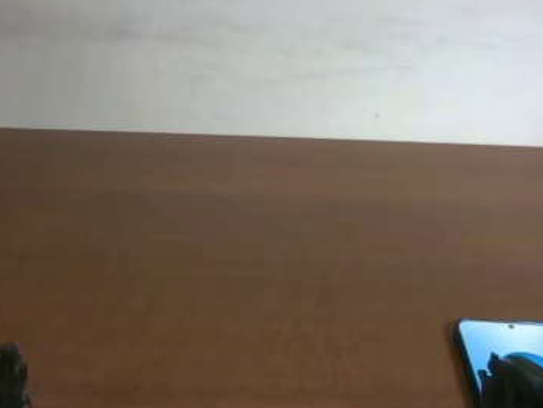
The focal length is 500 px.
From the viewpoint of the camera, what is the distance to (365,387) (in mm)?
305

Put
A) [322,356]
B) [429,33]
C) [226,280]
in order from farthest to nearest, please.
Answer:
[429,33], [226,280], [322,356]

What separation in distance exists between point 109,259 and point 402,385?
24.2cm

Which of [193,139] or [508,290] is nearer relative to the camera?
[508,290]

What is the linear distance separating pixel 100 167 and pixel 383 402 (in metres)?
0.389

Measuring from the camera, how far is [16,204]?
47.1cm

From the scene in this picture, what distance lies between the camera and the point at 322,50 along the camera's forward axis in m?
0.579

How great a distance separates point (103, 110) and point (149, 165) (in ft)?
0.414

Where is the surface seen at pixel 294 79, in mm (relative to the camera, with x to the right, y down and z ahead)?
(27, -149, 596)

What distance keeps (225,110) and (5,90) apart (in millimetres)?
272

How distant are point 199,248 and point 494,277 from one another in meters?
0.241

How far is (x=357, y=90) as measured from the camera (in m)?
0.601

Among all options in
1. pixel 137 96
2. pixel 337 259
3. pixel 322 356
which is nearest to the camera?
pixel 322 356

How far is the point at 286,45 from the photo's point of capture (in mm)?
576

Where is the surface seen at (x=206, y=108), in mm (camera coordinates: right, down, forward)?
(-80, -118, 617)

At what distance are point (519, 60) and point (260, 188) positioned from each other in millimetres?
342

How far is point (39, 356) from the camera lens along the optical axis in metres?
0.314

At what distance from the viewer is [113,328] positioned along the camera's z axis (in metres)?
0.338

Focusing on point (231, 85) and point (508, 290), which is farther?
point (231, 85)

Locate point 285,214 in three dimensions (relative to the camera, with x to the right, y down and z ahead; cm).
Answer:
(1.3, 1.0, 47.4)

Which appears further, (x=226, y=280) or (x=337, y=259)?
(x=337, y=259)

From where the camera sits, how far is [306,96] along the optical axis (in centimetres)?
60.7

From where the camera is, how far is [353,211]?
1.587 ft
